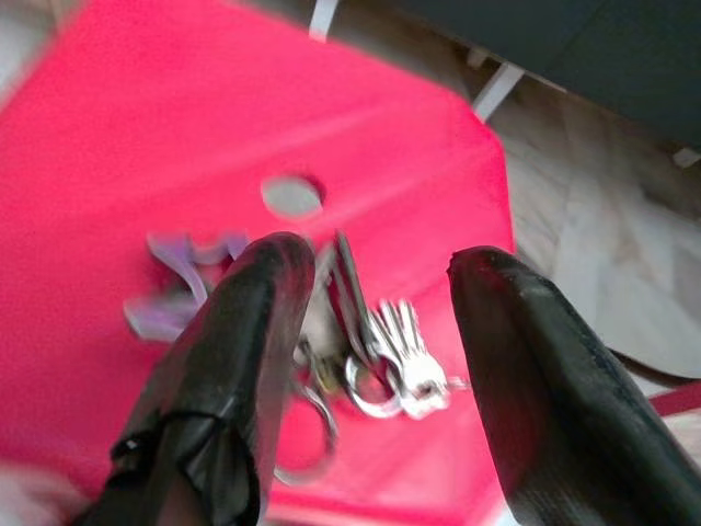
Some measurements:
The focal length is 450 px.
Question: Figure out whether the keys at (377, 350) or pixel (693, 148) is nearer the camera.
Answer: The keys at (377, 350).

Question: From this vantage point, how far off is pixel (130, 174), in centimetres?
Answer: 18.4 cm.

Question: Would pixel (451, 182) be farther from the viewpoint than pixel (73, 460)? (Y/N)
Answer: Y

Question: Compute the depth of pixel (27, 206) in camera coordinates. Use centimetres.
Answer: Its depth is about 16.3 cm.

Question: How far from the camera would you say pixel (217, 50) is, in centimetres?
Answer: Depth: 23.9 cm.

Question: what depth is pixel (411, 198) at
Use centimetres.
Answer: 23.9 cm.

Question: Could you tell me how far apart pixel (27, 206) and the keys at (377, 350) really are, in centimetres?
Answer: approx 14.2 cm

